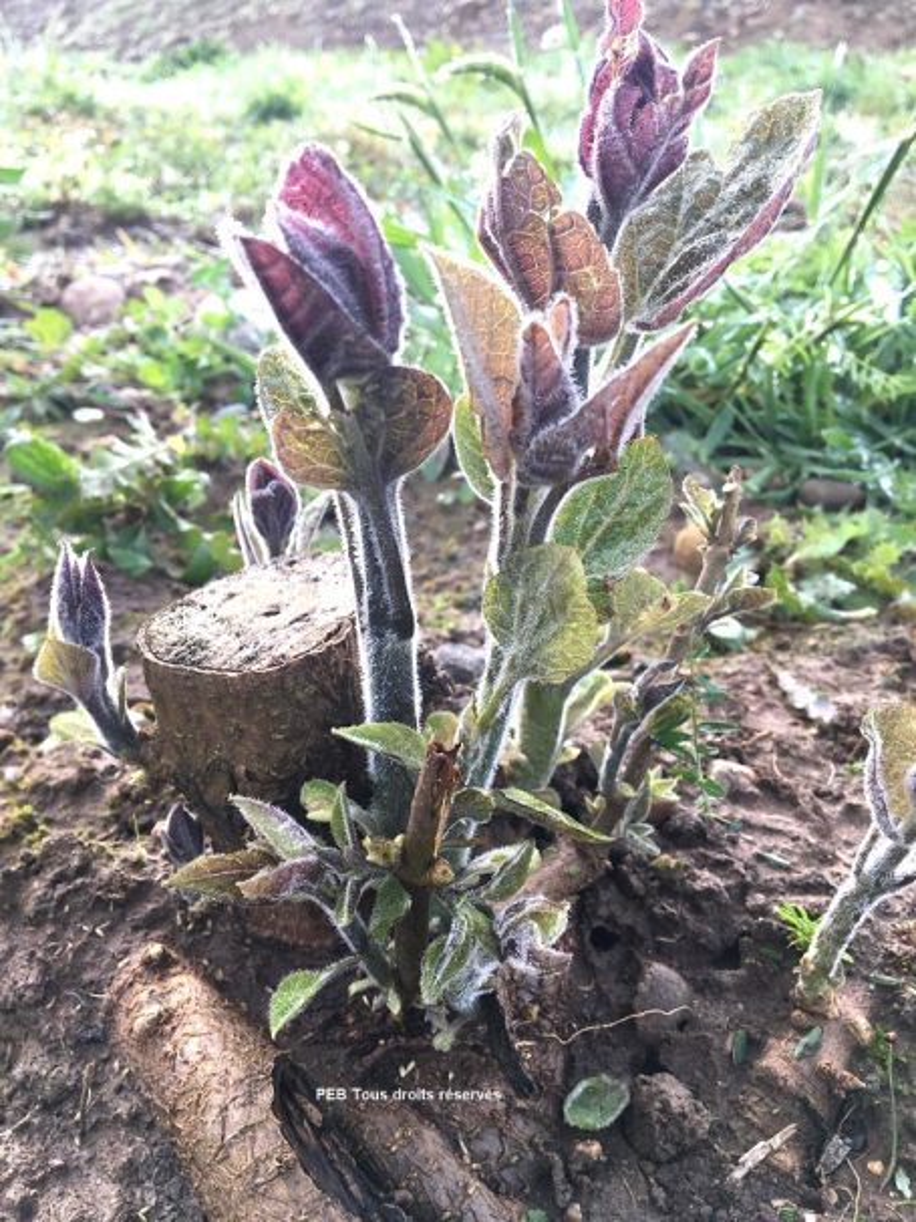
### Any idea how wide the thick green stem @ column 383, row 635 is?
About 1.5 cm

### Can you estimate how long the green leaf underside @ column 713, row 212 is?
About 7.2 cm

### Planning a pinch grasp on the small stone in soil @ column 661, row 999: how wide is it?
About 1.7 cm

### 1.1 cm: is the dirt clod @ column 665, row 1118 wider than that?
Yes

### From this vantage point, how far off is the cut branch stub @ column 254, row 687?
About 46.8 cm

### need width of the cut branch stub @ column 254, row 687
About 6.5 cm

